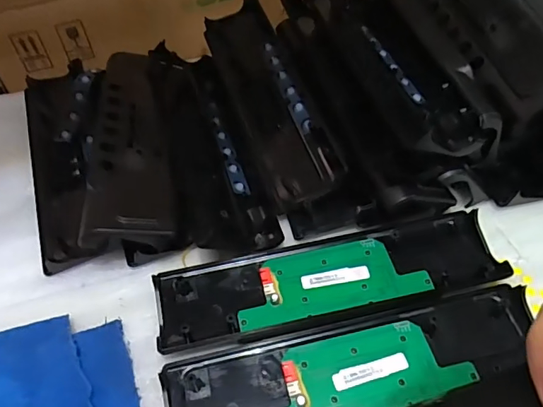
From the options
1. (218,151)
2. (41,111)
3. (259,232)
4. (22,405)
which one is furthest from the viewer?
(41,111)

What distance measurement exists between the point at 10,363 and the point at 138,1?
31.87 inches

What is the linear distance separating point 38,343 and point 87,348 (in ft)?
0.111

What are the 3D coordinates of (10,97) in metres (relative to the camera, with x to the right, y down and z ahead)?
(-0.271, -0.110, 0.493)

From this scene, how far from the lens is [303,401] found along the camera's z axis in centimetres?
28.3

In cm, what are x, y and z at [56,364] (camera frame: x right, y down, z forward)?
(-14.0, 10.5, 30.7)

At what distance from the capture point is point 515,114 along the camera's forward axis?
36.5cm

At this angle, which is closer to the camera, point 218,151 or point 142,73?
point 218,151

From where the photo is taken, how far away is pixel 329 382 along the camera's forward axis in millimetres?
295

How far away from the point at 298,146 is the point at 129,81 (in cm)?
18.6

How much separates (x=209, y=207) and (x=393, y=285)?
0.498ft

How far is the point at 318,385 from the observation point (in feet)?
0.964

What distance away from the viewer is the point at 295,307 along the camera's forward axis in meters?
0.328

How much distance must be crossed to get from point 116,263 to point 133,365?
88 millimetres

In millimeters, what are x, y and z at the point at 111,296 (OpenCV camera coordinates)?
(-118, 69, 349)

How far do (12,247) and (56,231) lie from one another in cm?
3.5

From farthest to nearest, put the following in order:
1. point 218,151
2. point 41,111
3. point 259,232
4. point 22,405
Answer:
1. point 41,111
2. point 218,151
3. point 259,232
4. point 22,405

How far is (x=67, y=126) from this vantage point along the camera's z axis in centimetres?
44.5

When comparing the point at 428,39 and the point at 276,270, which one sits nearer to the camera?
the point at 276,270

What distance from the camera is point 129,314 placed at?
0.339 m

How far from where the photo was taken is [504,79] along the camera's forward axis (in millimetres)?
375

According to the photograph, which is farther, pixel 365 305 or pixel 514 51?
pixel 514 51

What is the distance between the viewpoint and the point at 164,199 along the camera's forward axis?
36.5 centimetres
